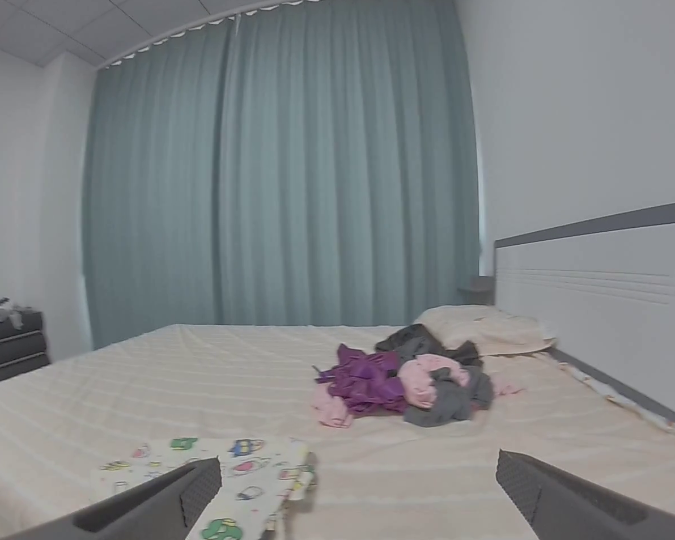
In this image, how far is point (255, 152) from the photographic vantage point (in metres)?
1.99

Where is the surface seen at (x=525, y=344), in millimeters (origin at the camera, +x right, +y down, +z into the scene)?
(661, 243, 891)

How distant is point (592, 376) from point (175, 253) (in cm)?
245.2

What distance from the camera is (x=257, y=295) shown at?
1974 millimetres

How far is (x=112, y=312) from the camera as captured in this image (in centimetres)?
216.7

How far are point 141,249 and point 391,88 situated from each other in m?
2.18

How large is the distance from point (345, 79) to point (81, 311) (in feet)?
9.58

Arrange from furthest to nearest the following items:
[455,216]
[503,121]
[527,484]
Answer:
[455,216], [503,121], [527,484]

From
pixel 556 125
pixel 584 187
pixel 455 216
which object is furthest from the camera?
pixel 455 216

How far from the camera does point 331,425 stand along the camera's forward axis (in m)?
0.54

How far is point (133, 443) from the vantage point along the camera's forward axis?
44.1cm

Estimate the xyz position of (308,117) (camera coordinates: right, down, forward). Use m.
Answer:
(-0.201, -1.052, 1.939)

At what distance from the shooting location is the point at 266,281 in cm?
196.6

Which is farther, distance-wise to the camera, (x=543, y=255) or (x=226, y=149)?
(x=226, y=149)

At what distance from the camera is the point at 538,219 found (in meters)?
1.05

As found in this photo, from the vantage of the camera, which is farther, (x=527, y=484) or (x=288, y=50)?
(x=288, y=50)

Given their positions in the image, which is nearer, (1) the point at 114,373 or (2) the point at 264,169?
(1) the point at 114,373

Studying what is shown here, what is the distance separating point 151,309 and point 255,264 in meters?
0.99

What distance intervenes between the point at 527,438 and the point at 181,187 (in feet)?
7.96

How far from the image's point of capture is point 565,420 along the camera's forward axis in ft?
1.49

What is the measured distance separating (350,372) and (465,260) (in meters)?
1.47

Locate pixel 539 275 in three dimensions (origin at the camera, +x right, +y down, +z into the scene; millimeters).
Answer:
(798, -2, 1023)

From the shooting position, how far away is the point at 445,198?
1840 mm
